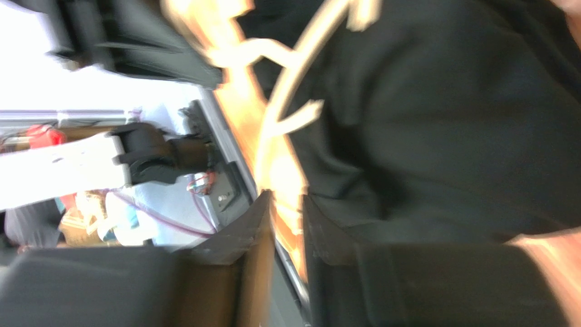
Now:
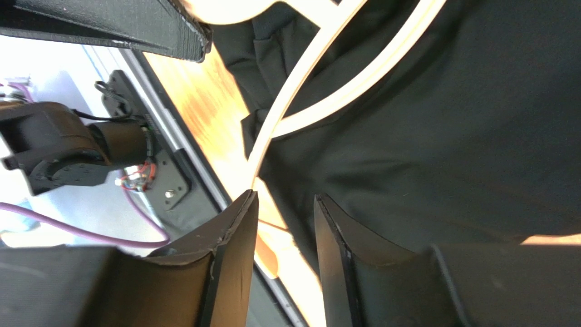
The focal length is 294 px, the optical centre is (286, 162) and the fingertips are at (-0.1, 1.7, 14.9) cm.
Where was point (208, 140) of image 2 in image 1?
[252, 154]
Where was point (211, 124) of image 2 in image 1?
[254, 141]
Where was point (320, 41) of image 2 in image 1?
[290, 77]
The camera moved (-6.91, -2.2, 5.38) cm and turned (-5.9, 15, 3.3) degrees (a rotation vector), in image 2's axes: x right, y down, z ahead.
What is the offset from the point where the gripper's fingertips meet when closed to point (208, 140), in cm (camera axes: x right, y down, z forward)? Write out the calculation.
Match in image 1: (252, 154)
Lens distortion: small
With the camera's turn undone = (252, 154) rotated by (5.9, -15, -3.3) degrees = (168, 126)
Parallax in x = 168 - 208 = -40 px
Pixels from centre = 168 - 286 = -118 px
Depth = (focal length × move right - pixels from centre × move ahead) / parallax = (294 × (-6.91) - (-118) × 5.38) / (-40) = (-2031.54 - (-634.84)) / (-40) = -1396.7 / (-40) = 34.9 cm
Right of the camera = (x - centre x) × depth / focal length = (208 - 286) × 34.9 / 294 = -9.3 cm
Down from the camera = (y - centre y) × depth / focal length = (140 - 162) × 34.9 / 294 = -2.6 cm
From the fingertips = (right, down, depth) - fingertips = (-9.3, -2.6, 34.9) - (-0.1, 1.7, 14.9) = (-9.2, -4.3, 20.0) cm
Between the fingers? no
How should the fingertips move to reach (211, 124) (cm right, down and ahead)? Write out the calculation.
Match in image 1: (254, 141)
Lens distortion: small
With the camera's turn undone = (254, 141) rotated by (5.9, -15, -3.3) degrees = (169, 112)
Parallax in x = 169 - 211 = -42 px
Pixels from centre = 169 - 286 = -117 px
Depth = (focal length × move right - pixels from centre × move ahead) / parallax = (294 × (-6.91) - (-117) × 5.38) / (-42) = (-2031.54 - (-629.46)) / (-42) = -1402.08 / (-42) = 33.4 cm
Right of the camera = (x - centre x) × depth / focal length = (211 - 286) × 33.4 / 294 = -8.5 cm
Down from the camera = (y - centre y) × depth / focal length = (124 - 162) × 33.4 / 294 = -4.3 cm
From the fingertips = (right, down, depth) - fingertips = (-8.5, -4.3, 33.4) - (-0.1, 1.7, 14.9) = (-8.4, -6.0, 18.5) cm
Between the fingers? no
